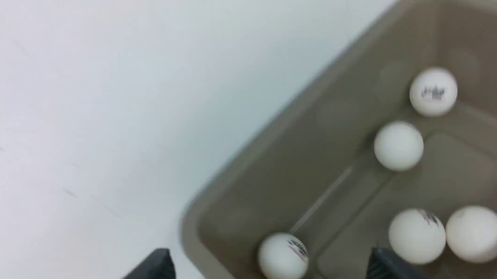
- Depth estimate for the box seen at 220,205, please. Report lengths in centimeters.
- 30.9 centimeters
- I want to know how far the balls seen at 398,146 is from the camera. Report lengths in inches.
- 13.8 inches
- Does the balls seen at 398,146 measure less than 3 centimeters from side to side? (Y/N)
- N
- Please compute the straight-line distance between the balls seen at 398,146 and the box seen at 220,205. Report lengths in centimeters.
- 15.6 centimeters
